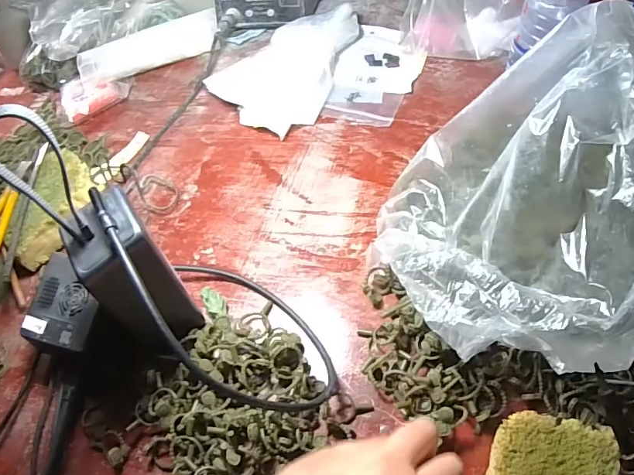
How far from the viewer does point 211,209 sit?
1.401 ft

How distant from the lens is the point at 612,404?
28.0 centimetres

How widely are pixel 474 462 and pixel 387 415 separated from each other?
0.069 meters

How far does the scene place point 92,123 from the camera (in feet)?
1.707

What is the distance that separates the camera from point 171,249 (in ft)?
1.341

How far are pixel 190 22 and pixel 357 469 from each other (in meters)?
0.535

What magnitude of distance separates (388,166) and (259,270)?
15.1 centimetres

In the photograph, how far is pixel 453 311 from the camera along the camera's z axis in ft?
0.865

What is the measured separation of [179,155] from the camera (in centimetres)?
46.9

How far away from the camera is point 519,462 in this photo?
0.800 feet

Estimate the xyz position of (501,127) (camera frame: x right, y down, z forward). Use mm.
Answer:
(121, -77, 298)

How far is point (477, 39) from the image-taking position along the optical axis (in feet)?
1.640

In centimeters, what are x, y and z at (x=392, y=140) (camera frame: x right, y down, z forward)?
(7.1, -9.5, 45.0)

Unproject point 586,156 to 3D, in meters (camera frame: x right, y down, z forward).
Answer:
(0.160, -0.053, 0.252)

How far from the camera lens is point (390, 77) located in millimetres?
498

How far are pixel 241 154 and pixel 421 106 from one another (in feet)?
0.621
